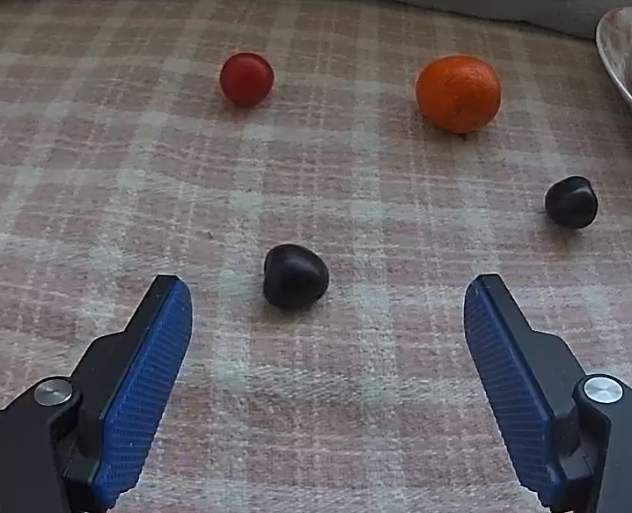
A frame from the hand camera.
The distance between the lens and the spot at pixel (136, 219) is 20.2 cm.
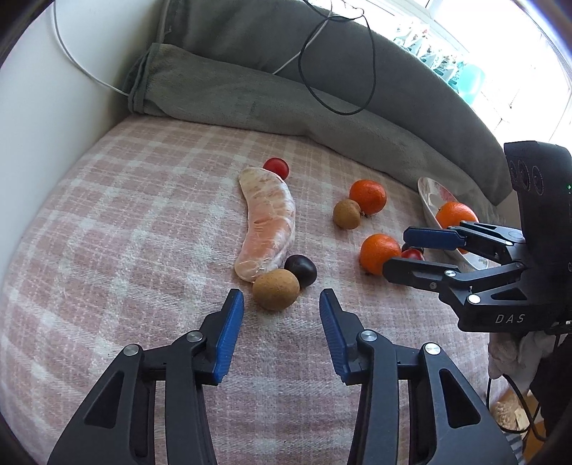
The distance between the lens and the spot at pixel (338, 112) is 23.7 cm.
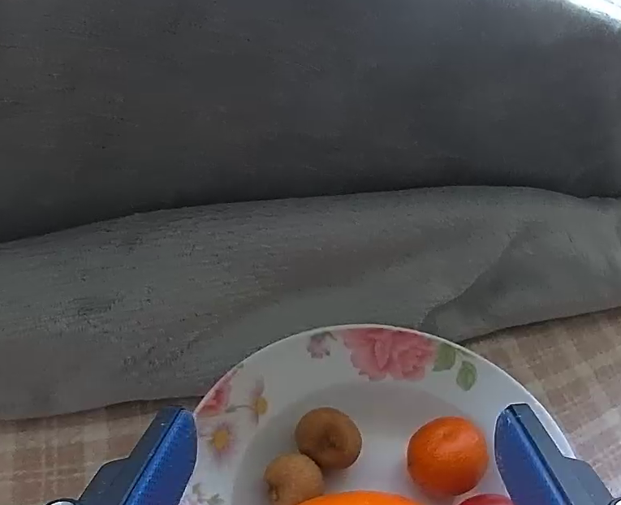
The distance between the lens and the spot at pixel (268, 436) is 20.6 cm.
